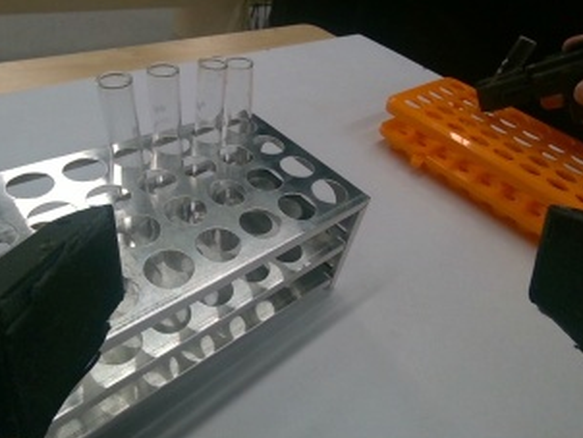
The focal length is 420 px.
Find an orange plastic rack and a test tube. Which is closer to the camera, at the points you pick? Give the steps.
Orange plastic rack: pixel (524, 168), depth ≈ 33.4 cm
Test tube: pixel (161, 72), depth ≈ 19.5 cm
Depths: 19.5 < 33.4
Closer: test tube
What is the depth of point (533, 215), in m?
0.329
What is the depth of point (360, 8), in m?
1.375
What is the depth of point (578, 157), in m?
0.365
